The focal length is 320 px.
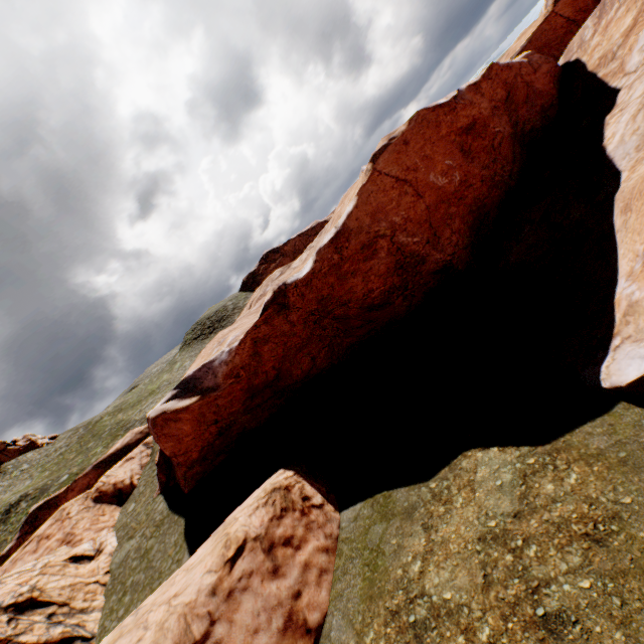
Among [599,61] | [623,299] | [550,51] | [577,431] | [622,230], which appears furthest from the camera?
[550,51]

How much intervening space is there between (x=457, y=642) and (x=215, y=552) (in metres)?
7.95

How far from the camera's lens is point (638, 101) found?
1375 centimetres

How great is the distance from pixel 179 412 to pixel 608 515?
61.0ft

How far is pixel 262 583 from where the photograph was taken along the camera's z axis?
34.0 ft

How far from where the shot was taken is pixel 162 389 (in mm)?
47688

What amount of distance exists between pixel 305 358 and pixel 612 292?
47.4 ft

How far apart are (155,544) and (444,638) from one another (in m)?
17.4

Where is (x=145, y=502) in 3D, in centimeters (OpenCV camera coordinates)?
(-1295, 1324, 2361)

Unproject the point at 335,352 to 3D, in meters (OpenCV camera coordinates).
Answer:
(0.86, 1.95, 20.48)

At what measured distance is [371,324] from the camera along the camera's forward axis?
19922 mm

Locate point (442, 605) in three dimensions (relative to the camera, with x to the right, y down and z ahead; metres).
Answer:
(3.03, 7.14, 8.12)

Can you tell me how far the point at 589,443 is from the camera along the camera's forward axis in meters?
8.81

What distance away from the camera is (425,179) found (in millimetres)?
17547

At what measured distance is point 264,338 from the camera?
1808 cm

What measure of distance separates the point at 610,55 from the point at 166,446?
35.9 metres

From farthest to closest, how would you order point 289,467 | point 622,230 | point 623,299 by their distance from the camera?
point 289,467
point 622,230
point 623,299

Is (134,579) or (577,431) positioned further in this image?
(134,579)

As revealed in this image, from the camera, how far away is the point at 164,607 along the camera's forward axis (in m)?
10.4

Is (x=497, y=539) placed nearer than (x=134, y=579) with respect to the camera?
Yes

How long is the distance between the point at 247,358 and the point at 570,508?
14.7 metres

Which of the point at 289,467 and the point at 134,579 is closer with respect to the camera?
the point at 289,467

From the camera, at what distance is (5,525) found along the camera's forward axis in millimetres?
36938
